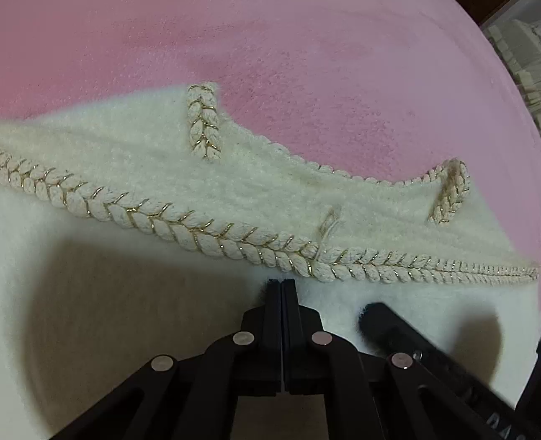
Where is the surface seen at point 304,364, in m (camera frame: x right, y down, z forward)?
(0.010, 0.043, 0.067)

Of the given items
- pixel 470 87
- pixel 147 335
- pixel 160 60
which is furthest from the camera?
pixel 470 87

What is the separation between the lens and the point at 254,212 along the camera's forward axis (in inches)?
5.12

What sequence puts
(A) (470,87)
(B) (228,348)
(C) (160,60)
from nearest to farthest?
(B) (228,348), (C) (160,60), (A) (470,87)

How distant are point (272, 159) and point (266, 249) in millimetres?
49

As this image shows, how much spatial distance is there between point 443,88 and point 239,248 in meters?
0.321

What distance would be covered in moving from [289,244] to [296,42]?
0.185 meters

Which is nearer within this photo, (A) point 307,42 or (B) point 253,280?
(B) point 253,280

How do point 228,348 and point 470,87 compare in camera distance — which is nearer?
point 228,348

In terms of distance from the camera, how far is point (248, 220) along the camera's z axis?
0.128m

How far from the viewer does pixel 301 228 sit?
133mm

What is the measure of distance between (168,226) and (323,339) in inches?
3.47

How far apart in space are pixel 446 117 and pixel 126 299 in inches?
13.05

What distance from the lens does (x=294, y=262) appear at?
0.128 metres

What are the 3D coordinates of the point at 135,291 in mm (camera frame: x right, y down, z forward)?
(-68, 35, 112)

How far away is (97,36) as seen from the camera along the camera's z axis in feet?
0.480

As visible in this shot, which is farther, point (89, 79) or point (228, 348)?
point (89, 79)

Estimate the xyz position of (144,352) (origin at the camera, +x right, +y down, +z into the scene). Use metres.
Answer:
(-0.063, 0.066, 0.105)

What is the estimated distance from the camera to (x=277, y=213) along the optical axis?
0.434 feet

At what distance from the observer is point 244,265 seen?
0.126 m

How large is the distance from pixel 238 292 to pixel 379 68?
24.4cm

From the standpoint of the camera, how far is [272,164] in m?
0.136

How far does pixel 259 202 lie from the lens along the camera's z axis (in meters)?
0.132
